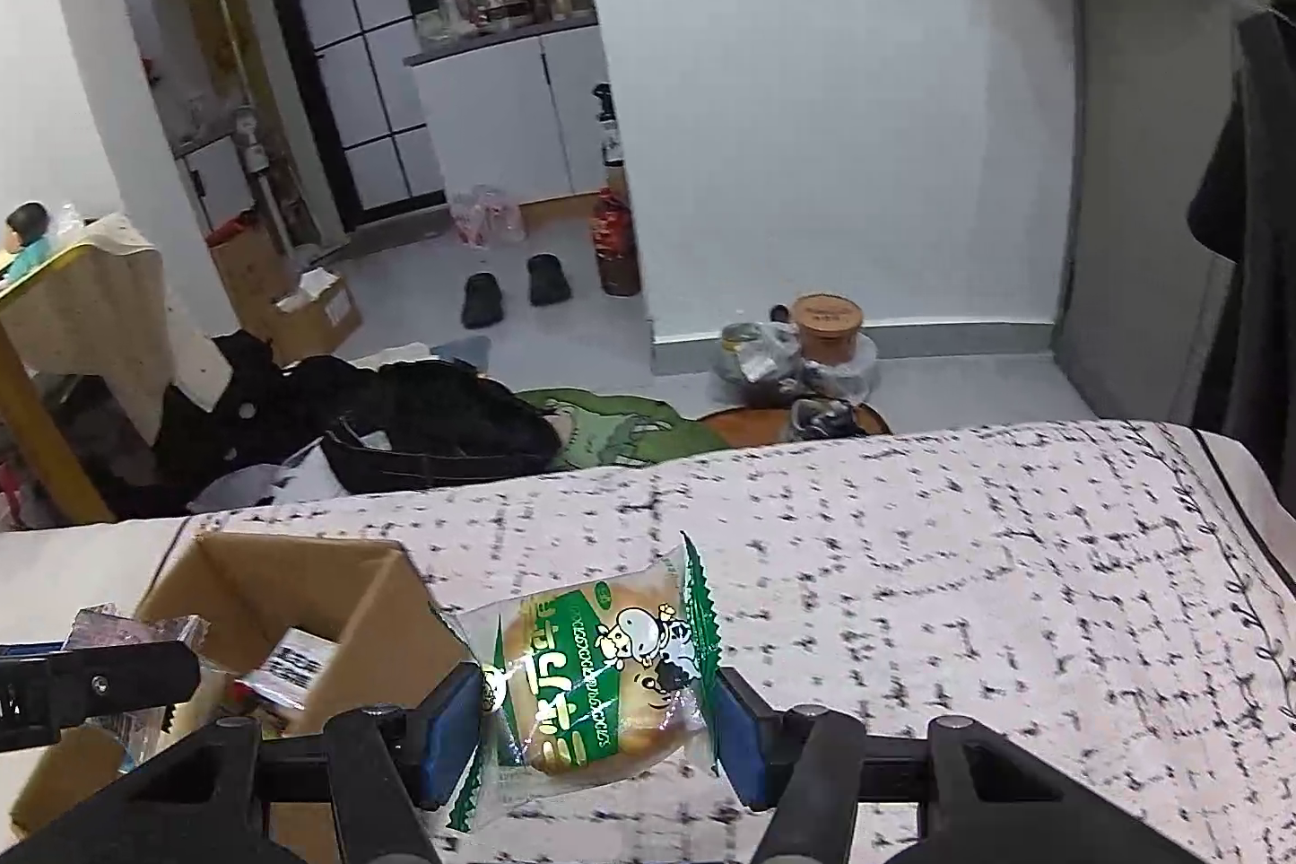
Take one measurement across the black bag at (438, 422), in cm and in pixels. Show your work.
True size: about 37.7 cm
Opposite edges: (325, 433), (540, 414)
Apparent size = sqrt((540 - 325)^2 + (433 - 414)^2) = 216 px
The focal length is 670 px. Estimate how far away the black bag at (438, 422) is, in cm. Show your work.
Distance = focal length * true size / apparent size = 670 * 37.7 / 216 = 116.9 cm
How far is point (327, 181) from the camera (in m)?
2.732
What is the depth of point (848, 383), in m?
1.193
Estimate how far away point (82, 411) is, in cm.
114.7
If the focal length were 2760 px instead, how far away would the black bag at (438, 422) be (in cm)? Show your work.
Distance = focal length * true size / apparent size = 2760 * 37.7 / 216 = 481.7 cm
